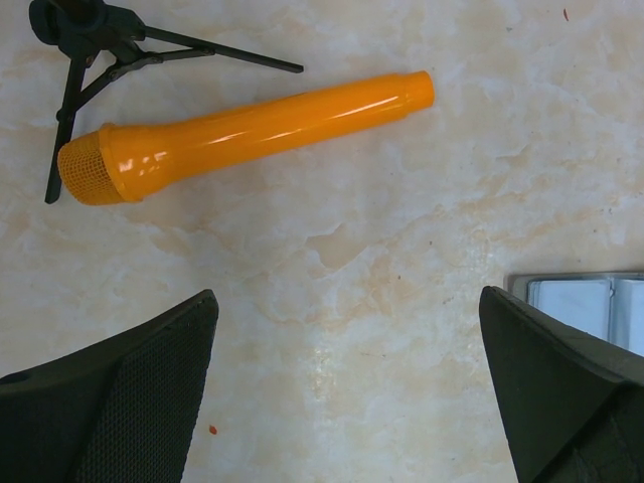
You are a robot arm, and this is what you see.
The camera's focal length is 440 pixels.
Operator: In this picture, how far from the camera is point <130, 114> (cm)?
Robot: 30
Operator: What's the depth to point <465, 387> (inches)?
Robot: 13
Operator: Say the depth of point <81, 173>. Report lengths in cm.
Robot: 26
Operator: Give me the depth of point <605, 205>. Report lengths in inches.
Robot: 12
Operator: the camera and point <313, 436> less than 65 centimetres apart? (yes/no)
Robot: Yes.
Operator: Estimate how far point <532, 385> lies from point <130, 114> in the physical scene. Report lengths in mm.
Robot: 293
